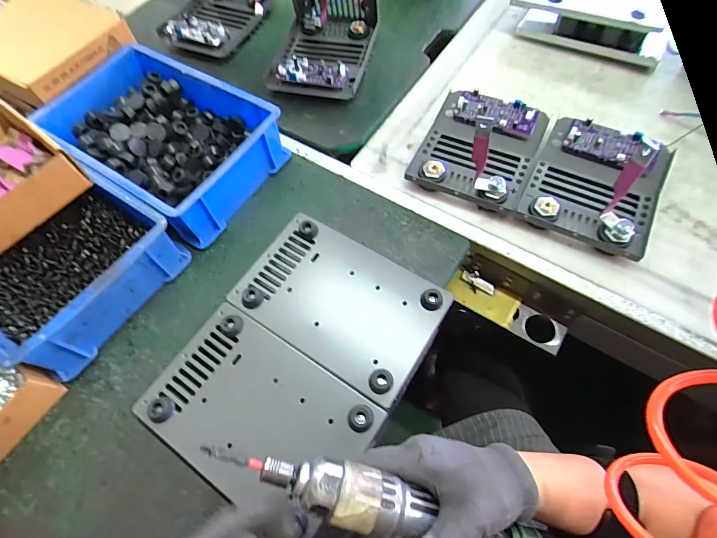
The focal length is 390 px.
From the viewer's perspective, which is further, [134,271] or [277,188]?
[277,188]

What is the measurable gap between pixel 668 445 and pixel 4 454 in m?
0.586

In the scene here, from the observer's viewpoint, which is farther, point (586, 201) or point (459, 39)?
point (459, 39)

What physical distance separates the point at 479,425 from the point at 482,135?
1.350ft

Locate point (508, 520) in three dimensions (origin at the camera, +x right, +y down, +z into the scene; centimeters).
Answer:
(10.5, 17.6, 27.2)

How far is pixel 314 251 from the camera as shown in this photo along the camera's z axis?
488 millimetres

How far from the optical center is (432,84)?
657 millimetres

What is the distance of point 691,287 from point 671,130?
0.929 ft

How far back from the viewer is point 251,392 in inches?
16.34

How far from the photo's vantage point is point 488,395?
68.4cm

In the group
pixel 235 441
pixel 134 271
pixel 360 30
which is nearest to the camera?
pixel 235 441

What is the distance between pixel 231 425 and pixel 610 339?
1.554 ft

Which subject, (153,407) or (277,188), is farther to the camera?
(277,188)

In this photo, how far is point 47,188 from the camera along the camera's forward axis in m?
0.428

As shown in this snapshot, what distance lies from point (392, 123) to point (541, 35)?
1.136ft

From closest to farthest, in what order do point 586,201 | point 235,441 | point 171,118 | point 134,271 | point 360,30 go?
1. point 235,441
2. point 134,271
3. point 586,201
4. point 171,118
5. point 360,30

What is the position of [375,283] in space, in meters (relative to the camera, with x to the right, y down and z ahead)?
(0.020, 0.018, 0.465)

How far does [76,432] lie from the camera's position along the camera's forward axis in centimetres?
42.0

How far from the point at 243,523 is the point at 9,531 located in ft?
0.918

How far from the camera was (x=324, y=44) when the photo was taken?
70.3cm

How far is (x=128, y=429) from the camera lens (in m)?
0.419

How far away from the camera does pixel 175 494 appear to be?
1.273ft

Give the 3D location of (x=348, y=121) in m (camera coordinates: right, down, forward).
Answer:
(-0.015, -0.230, 0.608)
